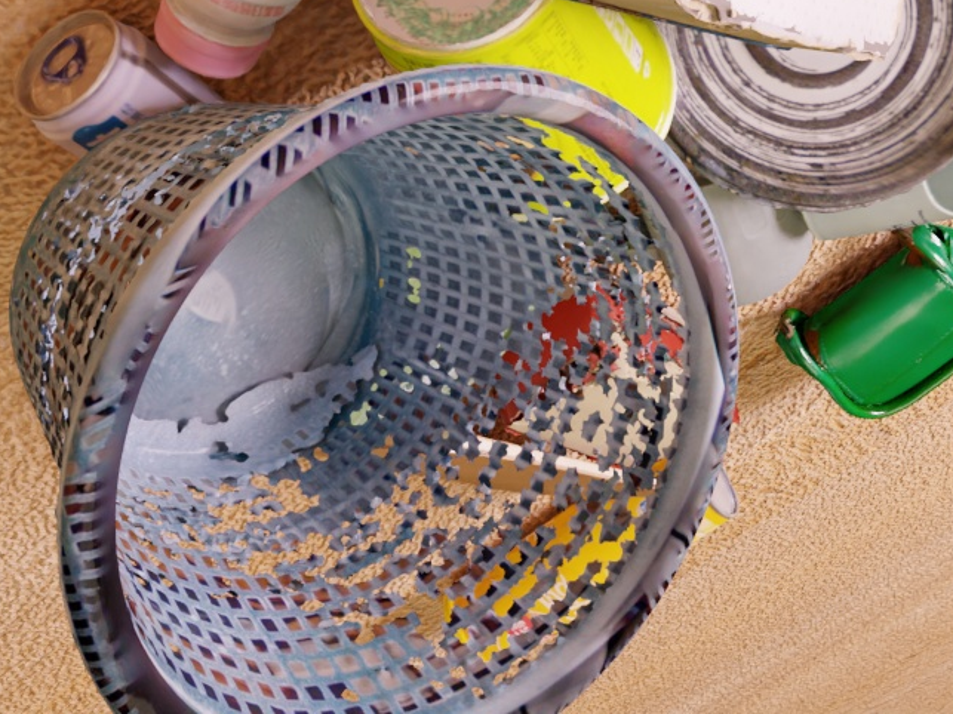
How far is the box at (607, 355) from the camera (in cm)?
77.3
